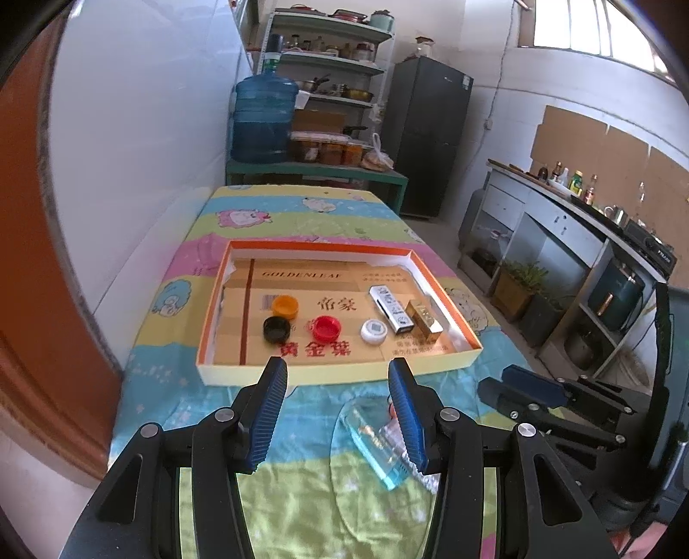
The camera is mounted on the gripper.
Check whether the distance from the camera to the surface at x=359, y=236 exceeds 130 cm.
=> No
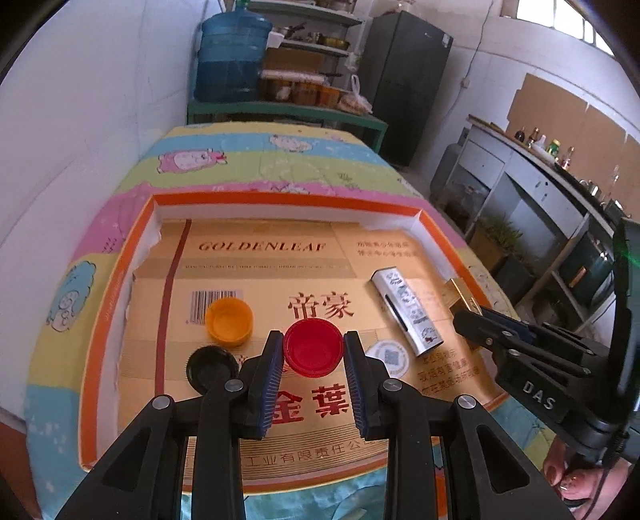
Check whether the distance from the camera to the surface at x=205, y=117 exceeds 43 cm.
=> Yes
